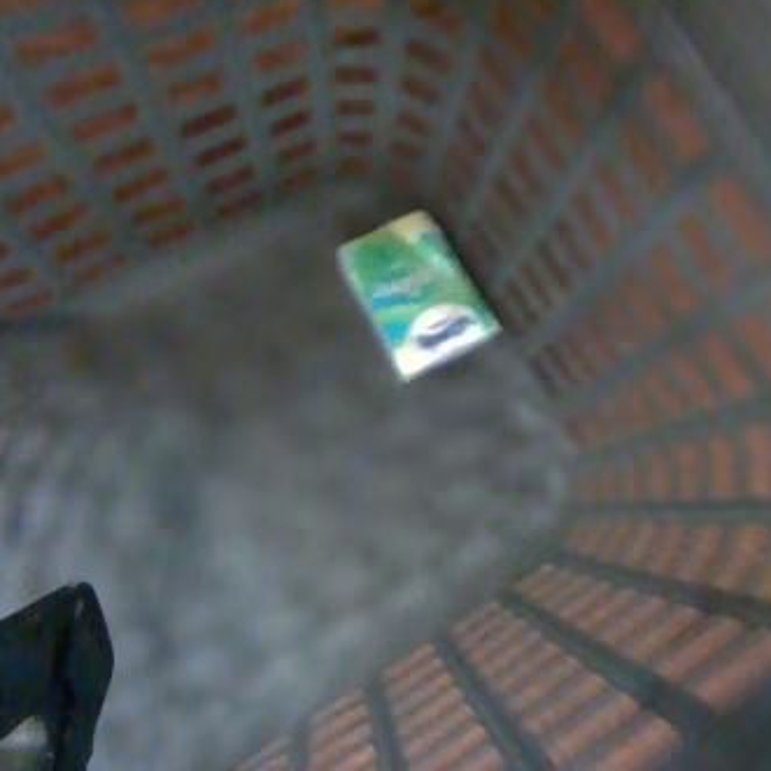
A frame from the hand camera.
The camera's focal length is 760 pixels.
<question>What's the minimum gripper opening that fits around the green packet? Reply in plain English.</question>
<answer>From the image, the width of the green packet is estimated at 5.3 cm.</answer>
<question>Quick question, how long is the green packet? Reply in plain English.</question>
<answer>The longest measurement of the green packet is around 7.6 cm.</answer>
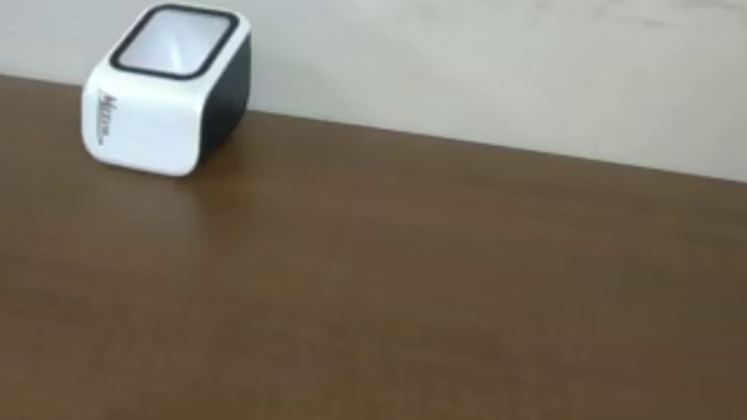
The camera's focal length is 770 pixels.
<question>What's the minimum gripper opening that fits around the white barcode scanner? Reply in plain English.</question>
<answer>From the image, the width of the white barcode scanner is estimated at 12.2 cm.</answer>
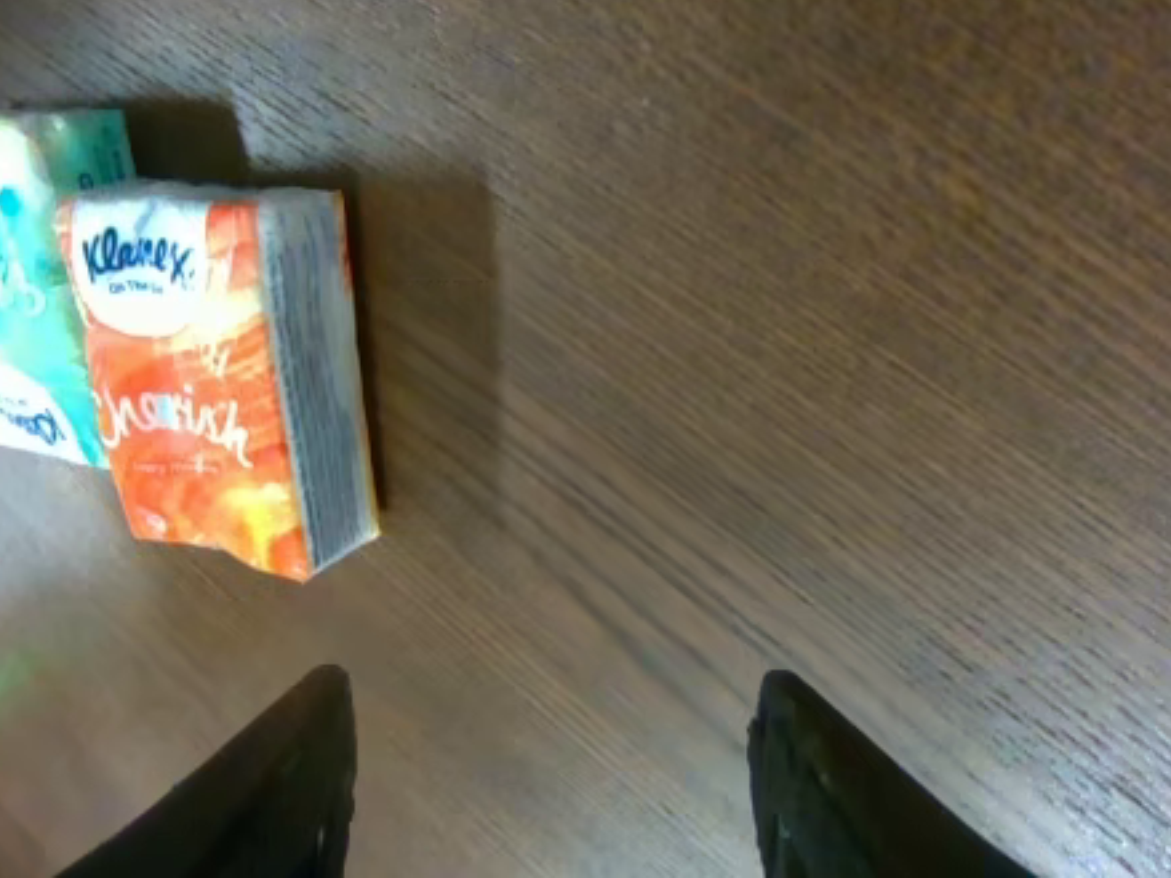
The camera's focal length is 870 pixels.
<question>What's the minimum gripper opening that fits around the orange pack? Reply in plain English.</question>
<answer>From the image, the width of the orange pack is estimated at 5.2 cm.</answer>
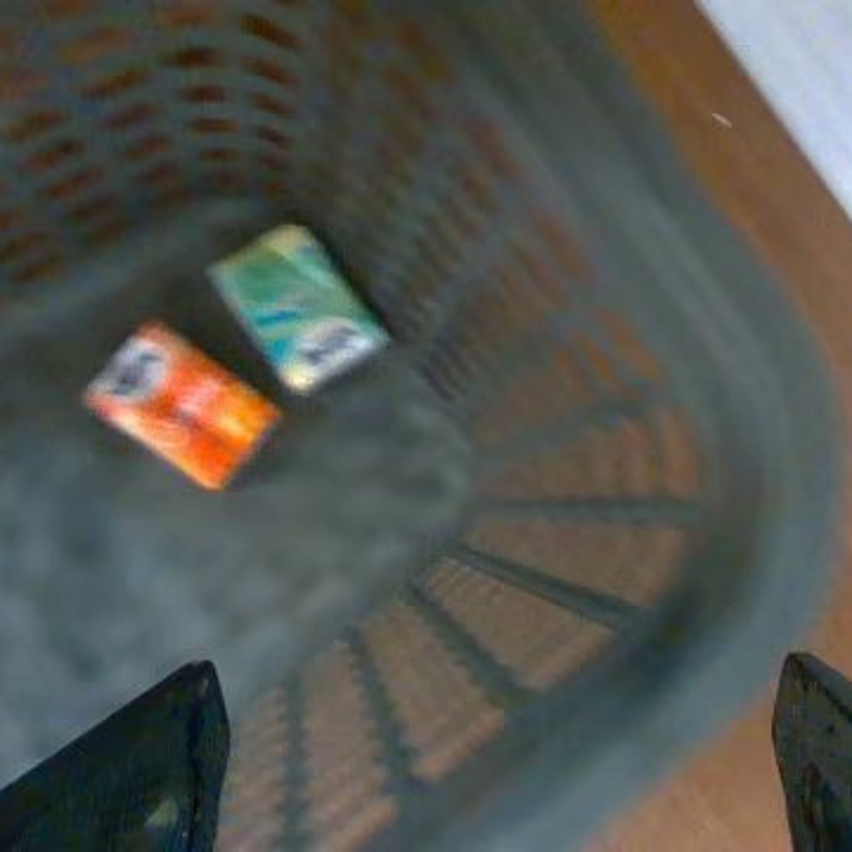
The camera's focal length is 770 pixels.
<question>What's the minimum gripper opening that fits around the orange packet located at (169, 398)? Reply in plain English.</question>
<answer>From the image, the width of the orange packet located at (169, 398) is estimated at 4.9 cm.</answer>
